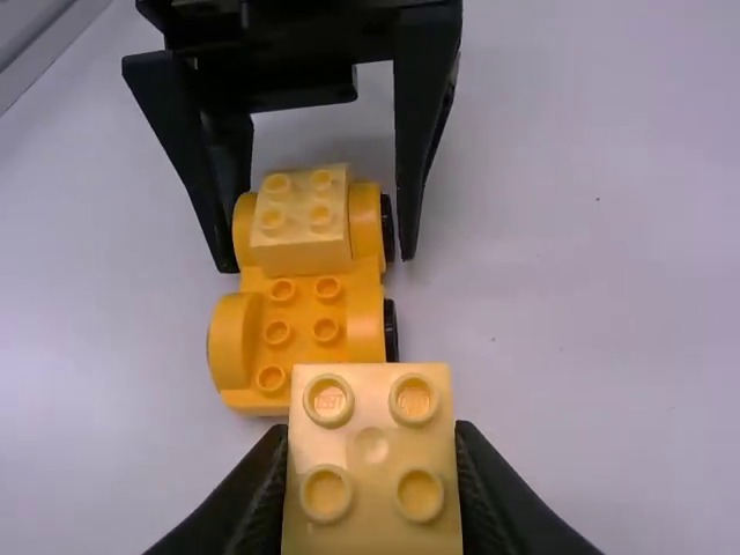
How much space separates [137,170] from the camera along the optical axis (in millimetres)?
237

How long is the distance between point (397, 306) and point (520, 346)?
4.7 cm

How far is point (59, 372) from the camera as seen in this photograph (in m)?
0.175

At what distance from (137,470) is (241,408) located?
45mm

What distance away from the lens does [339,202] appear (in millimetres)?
152

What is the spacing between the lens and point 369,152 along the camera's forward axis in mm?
223

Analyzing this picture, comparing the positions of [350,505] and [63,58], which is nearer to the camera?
[350,505]

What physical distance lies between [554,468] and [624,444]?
23 mm

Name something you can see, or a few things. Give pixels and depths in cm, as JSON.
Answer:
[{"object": "pale block", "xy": [301, 220], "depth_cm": 15.0}, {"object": "yellow block", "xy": [371, 461], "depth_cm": 8.4}]

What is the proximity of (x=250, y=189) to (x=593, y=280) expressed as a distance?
14.4 cm

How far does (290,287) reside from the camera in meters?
0.154

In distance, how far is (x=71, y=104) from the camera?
0.917 ft

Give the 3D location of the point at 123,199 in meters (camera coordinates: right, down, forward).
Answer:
(-0.124, -0.042, 0.225)

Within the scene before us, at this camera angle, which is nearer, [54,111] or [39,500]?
[39,500]

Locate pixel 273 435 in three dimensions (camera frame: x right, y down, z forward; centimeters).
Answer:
(-1.8, 2.9, 8.5)

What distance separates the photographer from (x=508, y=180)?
0.663 ft

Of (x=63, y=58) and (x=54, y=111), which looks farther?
(x=63, y=58)

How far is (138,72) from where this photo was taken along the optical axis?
14.4 cm
